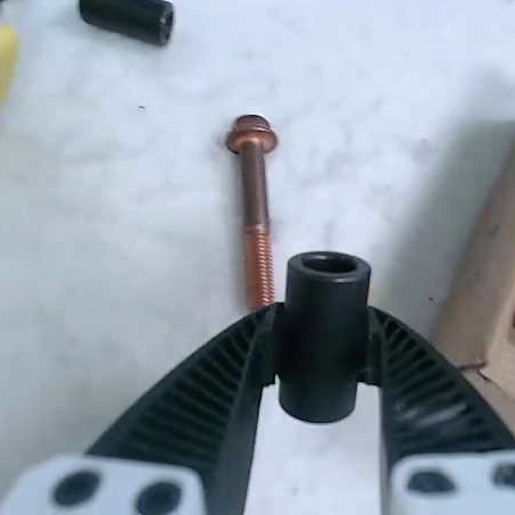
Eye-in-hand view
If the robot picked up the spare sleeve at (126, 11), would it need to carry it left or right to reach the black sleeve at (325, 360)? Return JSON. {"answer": "right"}
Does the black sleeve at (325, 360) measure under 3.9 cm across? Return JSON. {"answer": true}
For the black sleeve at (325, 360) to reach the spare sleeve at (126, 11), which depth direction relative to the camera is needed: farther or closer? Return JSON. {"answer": "farther"}
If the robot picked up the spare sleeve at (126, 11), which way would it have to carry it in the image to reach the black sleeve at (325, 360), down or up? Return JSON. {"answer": "down"}
